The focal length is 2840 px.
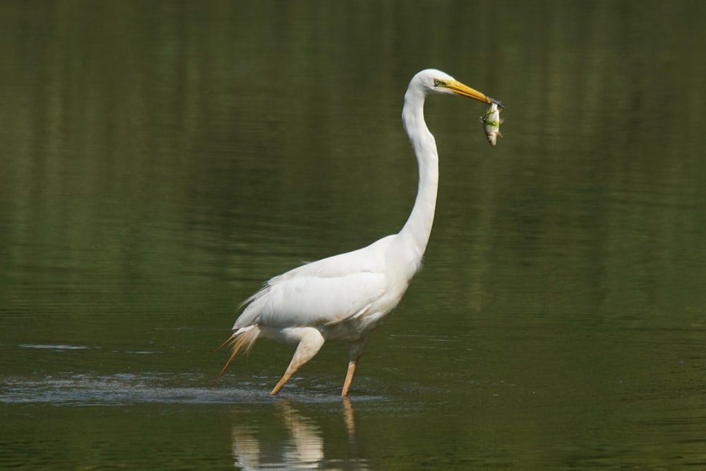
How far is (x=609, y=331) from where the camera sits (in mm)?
22000

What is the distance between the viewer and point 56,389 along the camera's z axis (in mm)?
18312

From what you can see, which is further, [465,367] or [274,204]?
[274,204]

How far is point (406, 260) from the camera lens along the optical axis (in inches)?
732

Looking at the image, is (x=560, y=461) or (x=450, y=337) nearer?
(x=560, y=461)

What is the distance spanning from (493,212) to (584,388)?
1457cm

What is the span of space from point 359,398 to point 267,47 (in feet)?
158

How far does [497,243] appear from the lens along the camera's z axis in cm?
2937

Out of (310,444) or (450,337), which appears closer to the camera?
(310,444)

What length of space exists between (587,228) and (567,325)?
9173 millimetres

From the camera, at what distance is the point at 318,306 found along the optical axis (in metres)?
18.4

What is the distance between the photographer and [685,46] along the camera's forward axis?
7269cm

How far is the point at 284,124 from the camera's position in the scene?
45.5 m

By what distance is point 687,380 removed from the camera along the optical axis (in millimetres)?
18828

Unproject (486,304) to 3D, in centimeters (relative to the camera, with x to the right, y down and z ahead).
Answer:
(112, 58, 2383)

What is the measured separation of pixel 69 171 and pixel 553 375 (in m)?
18.6

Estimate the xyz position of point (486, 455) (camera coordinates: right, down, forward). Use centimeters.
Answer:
(73, 120, 1547)

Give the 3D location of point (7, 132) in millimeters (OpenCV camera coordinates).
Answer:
(-5151, -1536, 42344)

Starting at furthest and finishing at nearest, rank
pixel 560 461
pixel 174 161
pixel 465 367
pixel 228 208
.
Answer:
pixel 174 161, pixel 228 208, pixel 465 367, pixel 560 461

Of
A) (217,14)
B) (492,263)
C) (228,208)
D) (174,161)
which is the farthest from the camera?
(217,14)

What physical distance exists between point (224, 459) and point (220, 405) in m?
2.55

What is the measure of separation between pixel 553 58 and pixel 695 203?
3079 centimetres

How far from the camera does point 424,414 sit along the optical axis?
17.3 metres
